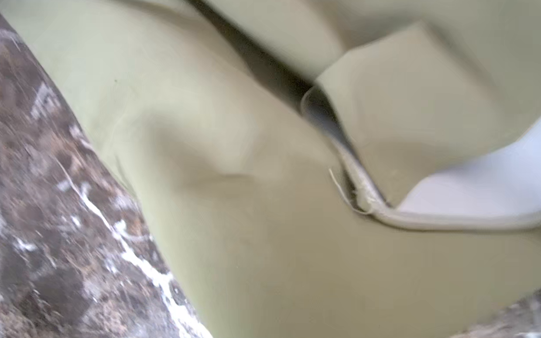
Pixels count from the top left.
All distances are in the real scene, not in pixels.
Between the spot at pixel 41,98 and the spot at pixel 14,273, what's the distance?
~18.4 centimetres

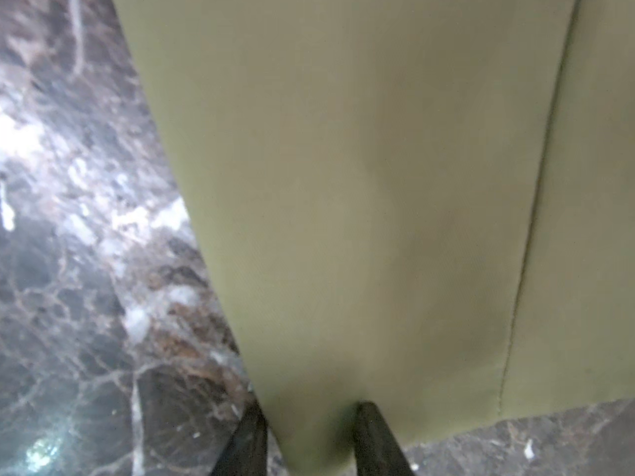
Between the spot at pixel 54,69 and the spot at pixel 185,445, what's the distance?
~9.2 centimetres

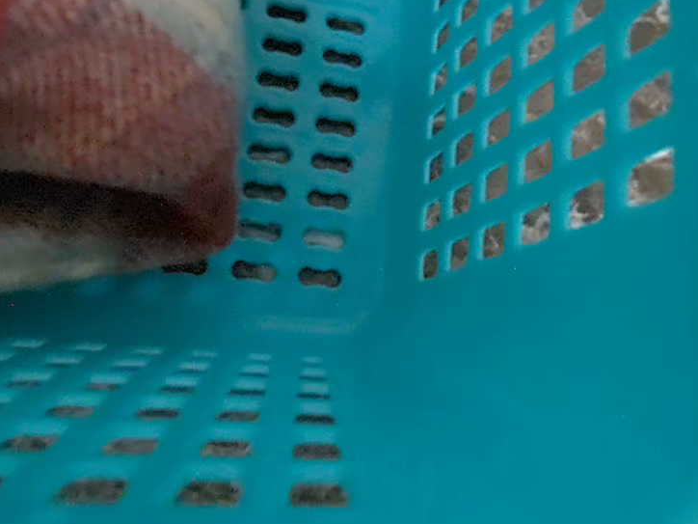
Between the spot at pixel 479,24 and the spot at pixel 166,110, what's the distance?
~6.4 centimetres

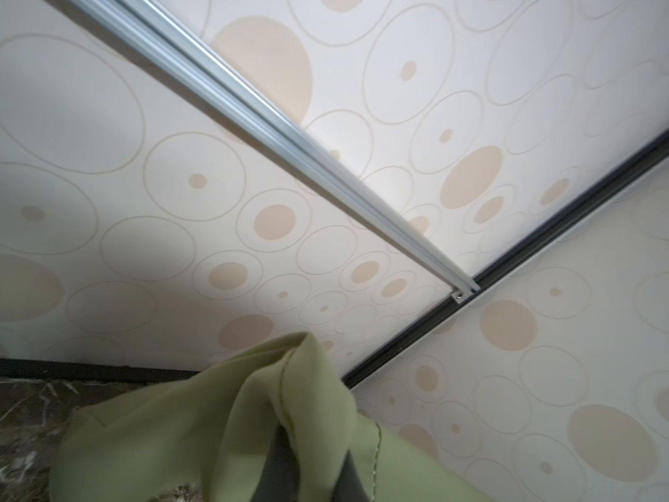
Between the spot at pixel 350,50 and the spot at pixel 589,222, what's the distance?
~65.1 centimetres

